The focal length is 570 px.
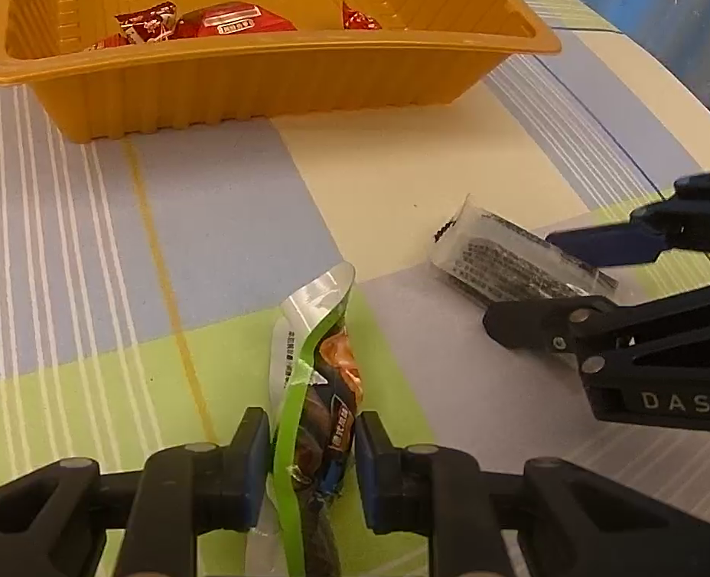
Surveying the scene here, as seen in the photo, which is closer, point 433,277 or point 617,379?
point 617,379

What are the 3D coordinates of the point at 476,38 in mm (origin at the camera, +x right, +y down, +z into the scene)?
(57, -115, 243)

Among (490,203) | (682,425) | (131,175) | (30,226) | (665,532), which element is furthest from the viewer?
(490,203)

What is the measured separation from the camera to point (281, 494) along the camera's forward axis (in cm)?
13.0

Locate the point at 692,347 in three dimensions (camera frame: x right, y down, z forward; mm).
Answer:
(92, 16, 136)

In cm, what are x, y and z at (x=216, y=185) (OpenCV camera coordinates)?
(-5.9, -4.4, 23.6)

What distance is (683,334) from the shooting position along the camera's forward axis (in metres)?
0.140

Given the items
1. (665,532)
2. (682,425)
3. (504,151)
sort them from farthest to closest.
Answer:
(504,151) → (682,425) → (665,532)

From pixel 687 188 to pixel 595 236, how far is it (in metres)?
0.047

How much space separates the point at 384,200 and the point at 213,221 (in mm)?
77

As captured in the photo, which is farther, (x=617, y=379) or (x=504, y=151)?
(x=504, y=151)

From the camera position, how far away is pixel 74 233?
0.674 ft

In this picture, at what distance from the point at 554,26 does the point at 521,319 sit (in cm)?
33.6

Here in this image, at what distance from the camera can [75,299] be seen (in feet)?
0.621

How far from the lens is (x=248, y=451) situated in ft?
0.351

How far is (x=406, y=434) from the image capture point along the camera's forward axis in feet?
0.627

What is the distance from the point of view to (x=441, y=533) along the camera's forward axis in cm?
7.4

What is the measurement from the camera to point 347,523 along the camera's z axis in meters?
0.166

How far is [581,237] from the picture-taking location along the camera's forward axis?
225 mm

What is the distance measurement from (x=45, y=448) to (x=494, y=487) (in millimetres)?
137

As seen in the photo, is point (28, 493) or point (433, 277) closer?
point (28, 493)

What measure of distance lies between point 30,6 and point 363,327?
8.73 inches

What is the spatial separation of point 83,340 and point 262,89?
133 mm
